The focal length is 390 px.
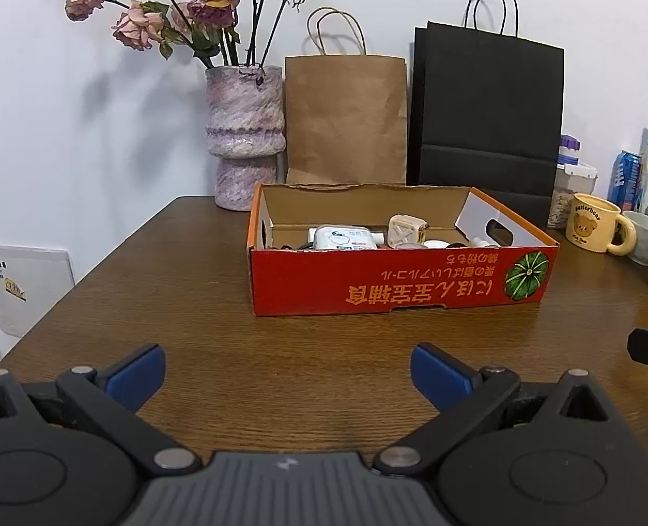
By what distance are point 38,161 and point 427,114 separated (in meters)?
0.846

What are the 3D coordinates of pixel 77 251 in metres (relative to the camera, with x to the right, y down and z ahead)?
(-0.598, -0.024, 0.804)

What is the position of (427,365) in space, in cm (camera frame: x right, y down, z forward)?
(3.6, 3.5, 12.5)

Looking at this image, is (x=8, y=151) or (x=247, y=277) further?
(x=8, y=151)

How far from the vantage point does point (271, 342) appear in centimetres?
32.6

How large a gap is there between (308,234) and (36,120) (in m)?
0.705

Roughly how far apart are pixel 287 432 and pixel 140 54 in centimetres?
72.0

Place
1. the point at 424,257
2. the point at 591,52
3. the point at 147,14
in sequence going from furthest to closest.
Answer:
the point at 591,52, the point at 147,14, the point at 424,257

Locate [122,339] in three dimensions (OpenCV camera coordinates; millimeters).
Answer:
(-179, 71, 308)

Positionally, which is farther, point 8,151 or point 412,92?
point 8,151

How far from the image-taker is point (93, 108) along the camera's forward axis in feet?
2.151

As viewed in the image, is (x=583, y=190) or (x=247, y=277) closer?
(x=247, y=277)

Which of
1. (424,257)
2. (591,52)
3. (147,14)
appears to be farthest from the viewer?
(591,52)

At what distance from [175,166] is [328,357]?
0.566 m

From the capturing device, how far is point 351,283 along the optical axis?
34.8 cm

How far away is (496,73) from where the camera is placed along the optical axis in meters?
0.514

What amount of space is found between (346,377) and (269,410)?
68mm

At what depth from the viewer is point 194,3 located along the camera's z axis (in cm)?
40.0

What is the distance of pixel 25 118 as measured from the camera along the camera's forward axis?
25.83 inches

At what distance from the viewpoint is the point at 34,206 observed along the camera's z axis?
0.754 m

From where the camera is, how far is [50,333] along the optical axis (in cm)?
30.1

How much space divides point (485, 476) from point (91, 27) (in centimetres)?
89.1

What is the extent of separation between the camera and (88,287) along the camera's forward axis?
1.258 feet
